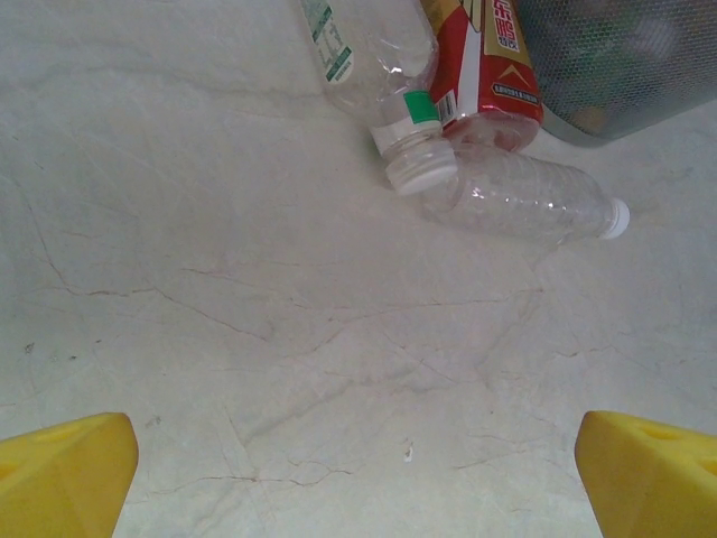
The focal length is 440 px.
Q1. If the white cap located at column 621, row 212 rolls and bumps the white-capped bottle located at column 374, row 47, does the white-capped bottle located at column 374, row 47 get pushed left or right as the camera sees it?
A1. left

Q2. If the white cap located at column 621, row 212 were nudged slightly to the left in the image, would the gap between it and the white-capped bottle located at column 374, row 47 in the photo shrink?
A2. yes

